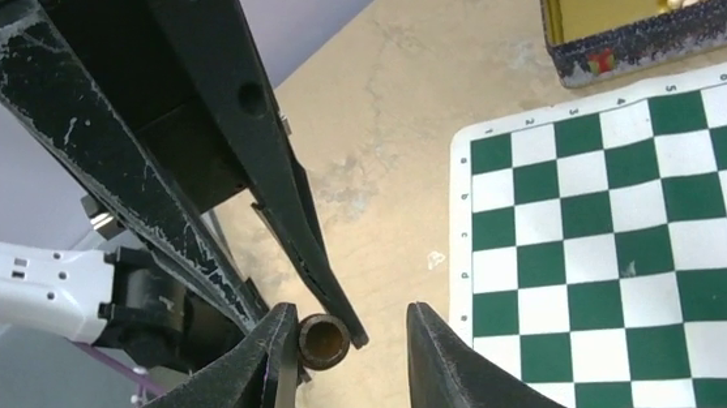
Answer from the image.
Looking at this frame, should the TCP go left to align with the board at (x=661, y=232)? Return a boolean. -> False
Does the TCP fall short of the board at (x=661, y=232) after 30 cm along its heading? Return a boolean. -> False
